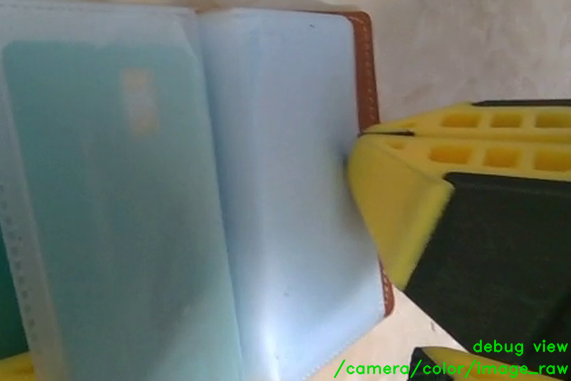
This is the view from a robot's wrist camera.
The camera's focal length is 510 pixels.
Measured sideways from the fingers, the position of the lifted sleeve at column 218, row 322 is 0.008 m left.
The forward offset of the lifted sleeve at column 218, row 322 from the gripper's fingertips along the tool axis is 0.014 m.
